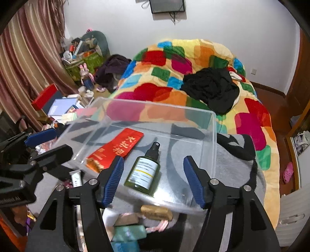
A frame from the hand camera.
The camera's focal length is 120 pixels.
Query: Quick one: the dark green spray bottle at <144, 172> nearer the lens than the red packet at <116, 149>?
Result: yes
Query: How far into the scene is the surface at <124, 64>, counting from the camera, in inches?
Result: 33.1 in or so.
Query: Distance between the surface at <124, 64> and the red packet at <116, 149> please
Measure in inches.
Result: Somewhere around 33.1 in.
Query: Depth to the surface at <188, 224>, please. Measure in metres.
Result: 0.129 m or so.
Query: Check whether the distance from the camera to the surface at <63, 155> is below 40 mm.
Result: no
